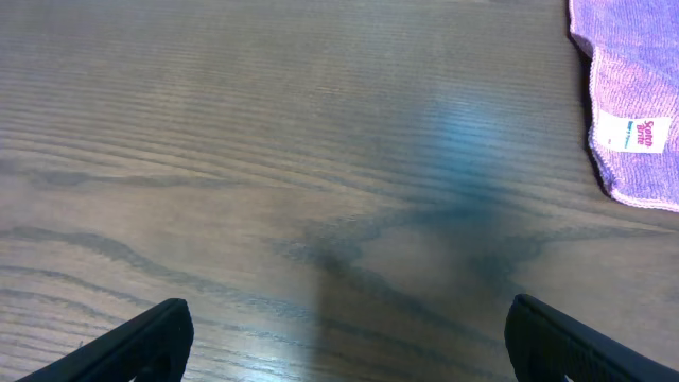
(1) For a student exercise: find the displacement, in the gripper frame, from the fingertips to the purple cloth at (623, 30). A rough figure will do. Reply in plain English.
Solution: I'd say 8 inches to the right, 3 inches up and 8 inches forward.
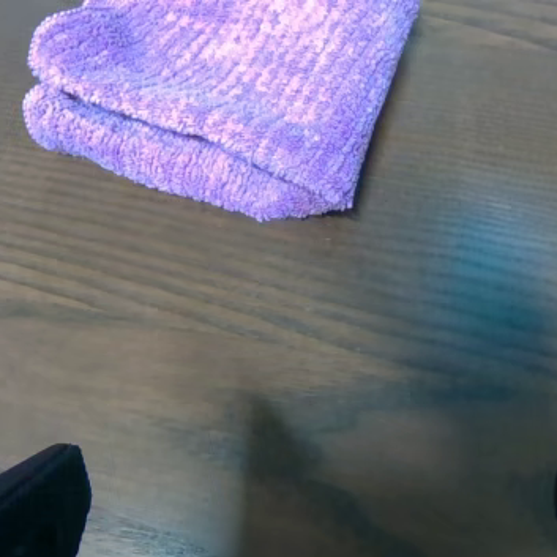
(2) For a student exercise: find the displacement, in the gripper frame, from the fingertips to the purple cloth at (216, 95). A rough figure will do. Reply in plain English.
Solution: I'd say 2 inches to the left, 2 inches up and 6 inches forward.
